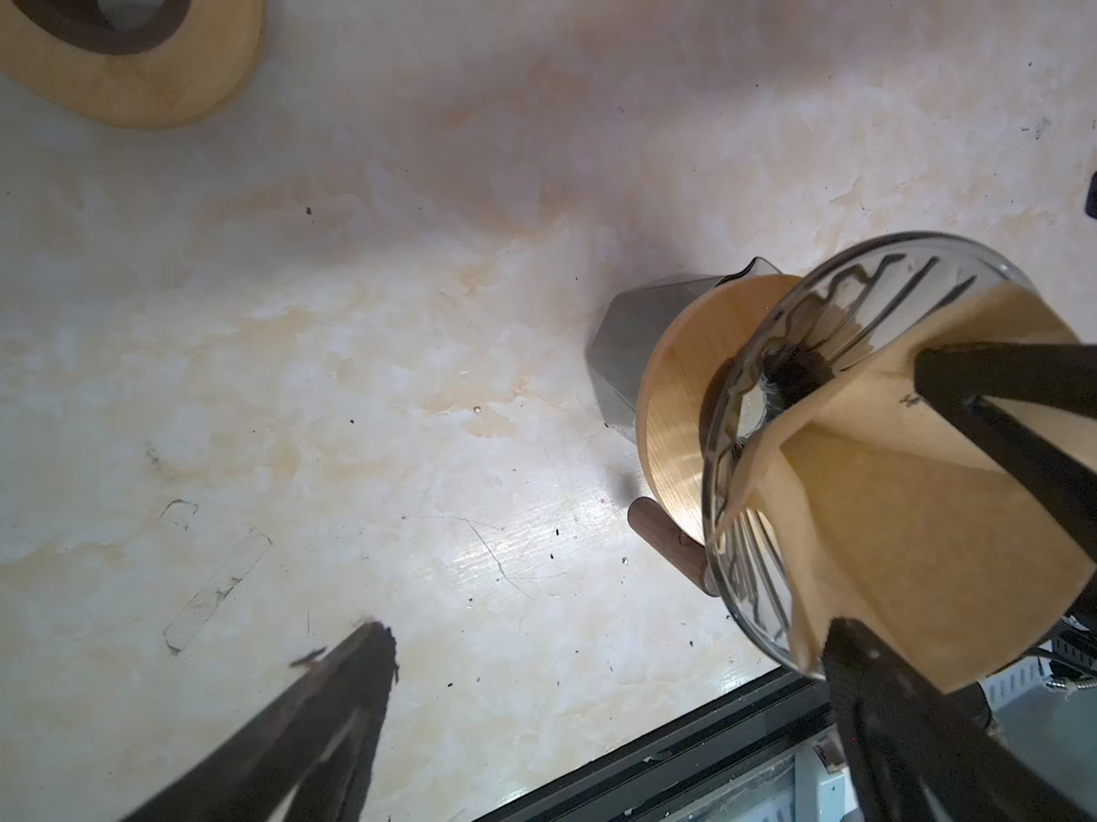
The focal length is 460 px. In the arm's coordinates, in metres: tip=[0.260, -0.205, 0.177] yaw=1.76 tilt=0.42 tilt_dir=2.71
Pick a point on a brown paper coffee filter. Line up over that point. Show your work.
Brown paper coffee filter: at (921, 546)
Going straight down, the gripper lands at: (525, 449)
Error right in the picture ≈ 0.100 m
Error up in the picture ≈ 0.004 m
Picture right, in the arm's axes = (cos(yaw), sin(yaw)) = (cos(1.76), sin(1.76)) = (-0.188, 0.982)
Picture up, in the arm's axes = (-sin(yaw), cos(yaw)) = (-0.982, -0.188)
Move = error right * picture right + error up * picture up = 0.100 * (-0.188, 0.982) + 0.004 * (-0.982, -0.188) = (-0.023, 0.097) m
Goal = tip + move = (0.260, -0.205) + (-0.023, 0.097) = (0.237, -0.108) m
Distance to move = sqrt((-0.023)^2 + 0.097^2) = 0.100 m
Lined up to begin with (within 0.02 m)? 0.100 >= 0.02, so no
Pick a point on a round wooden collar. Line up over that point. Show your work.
Round wooden collar: at (710, 329)
Going straight down, the gripper lands at: (525, 449)
Error right in the picture ≈ 0.056 m
Error up in the picture ≈ 0.063 m
Picture right, in the arm's axes = (cos(yaw), sin(yaw)) = (cos(1.76), sin(1.76)) = (-0.188, 0.982)
Picture up, in the arm's axes = (-sin(yaw), cos(yaw)) = (-0.982, -0.188)
Move = error right * picture right + error up * picture up = 0.056 * (-0.188, 0.982) + 0.063 * (-0.982, -0.188) = (-0.072, 0.043) m
Goal = tip + move = (0.260, -0.205) + (-0.072, 0.043) = (0.188, -0.162) m
Distance to move = sqrt((-0.072)^2 + 0.043^2) = 0.084 m
Lined up to begin with (within 0.02 m)? 0.084 >= 0.02, so no
